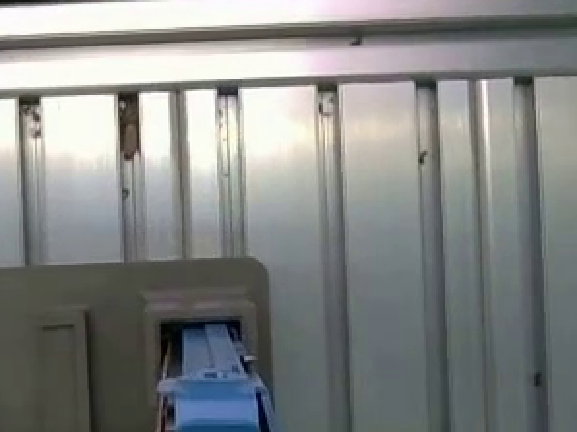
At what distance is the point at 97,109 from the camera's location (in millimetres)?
302

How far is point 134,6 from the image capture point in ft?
0.995

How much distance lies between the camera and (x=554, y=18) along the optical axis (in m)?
0.326

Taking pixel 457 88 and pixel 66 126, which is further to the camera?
pixel 457 88

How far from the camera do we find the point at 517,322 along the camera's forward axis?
326 millimetres

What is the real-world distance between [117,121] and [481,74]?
0.488 feet

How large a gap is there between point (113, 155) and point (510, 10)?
0.170m

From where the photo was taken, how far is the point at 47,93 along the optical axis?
0.301 meters

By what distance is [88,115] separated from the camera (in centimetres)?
30.2

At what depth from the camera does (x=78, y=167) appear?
301 millimetres

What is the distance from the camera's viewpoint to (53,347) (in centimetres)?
28.3

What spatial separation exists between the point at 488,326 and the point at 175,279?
0.424 ft

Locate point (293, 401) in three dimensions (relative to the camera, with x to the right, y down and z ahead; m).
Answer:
(0.001, 0.074, 0.312)

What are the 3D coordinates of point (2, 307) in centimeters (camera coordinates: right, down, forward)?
(-11.1, 3.6, 28.8)

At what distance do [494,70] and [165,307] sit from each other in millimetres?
164

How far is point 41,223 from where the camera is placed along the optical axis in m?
0.300

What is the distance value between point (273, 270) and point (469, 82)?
11.0cm

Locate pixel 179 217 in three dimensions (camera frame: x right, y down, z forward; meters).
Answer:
(-0.045, 0.001, 0.308)

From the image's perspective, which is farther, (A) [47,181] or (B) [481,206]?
(B) [481,206]

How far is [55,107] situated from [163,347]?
10.8 centimetres
